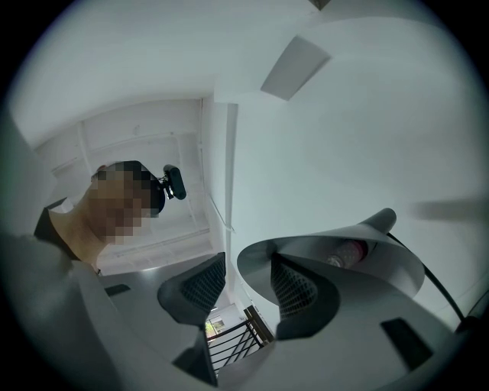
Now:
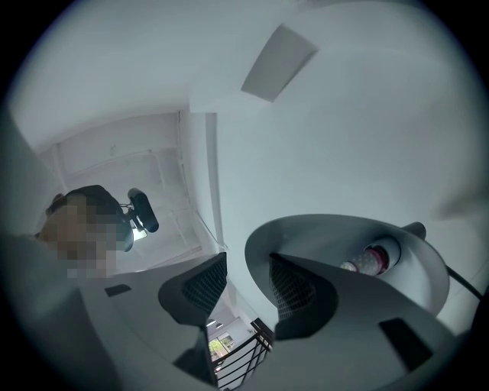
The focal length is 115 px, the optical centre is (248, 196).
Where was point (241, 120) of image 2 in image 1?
[259, 114]
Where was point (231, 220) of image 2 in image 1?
[240, 205]
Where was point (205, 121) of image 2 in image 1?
[227, 110]
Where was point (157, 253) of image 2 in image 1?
[167, 230]
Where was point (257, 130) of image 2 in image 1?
[272, 125]
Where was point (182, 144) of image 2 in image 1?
[202, 130]
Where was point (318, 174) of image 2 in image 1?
[320, 169]
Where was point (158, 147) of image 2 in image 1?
[180, 131]
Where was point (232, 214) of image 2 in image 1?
[242, 200]
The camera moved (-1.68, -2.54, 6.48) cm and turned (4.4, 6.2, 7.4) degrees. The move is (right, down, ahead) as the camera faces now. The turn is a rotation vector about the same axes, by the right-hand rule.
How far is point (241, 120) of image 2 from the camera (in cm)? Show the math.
Same point in image 1: (259, 114)
Lens distortion: too large to triangulate
Depth by eye ≈ 46.4 cm
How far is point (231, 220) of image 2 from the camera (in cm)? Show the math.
Same point in image 1: (240, 205)
Lens distortion: small
Without the rotation = (240, 205) rotated by (-4.4, -6.2, -7.4) degrees = (229, 216)
Disparity in y = 216 − 220 = -4 px, too small to triangulate
Depth by eye ≈ 84.0 cm
